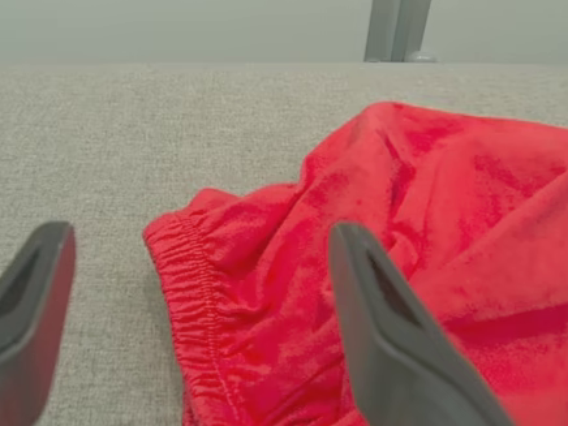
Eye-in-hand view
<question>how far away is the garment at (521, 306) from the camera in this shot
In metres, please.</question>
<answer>Approx. 0.195 m.</answer>
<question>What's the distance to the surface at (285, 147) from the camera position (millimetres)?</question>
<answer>Approx. 321 mm.</answer>
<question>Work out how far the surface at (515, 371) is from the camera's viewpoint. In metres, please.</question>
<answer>Approx. 0.192 m.</answer>
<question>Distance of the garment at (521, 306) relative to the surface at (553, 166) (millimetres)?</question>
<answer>Approx. 55 mm.</answer>
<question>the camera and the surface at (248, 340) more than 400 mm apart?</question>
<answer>Nope.</answer>
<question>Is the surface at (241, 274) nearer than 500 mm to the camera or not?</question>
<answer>Yep.</answer>
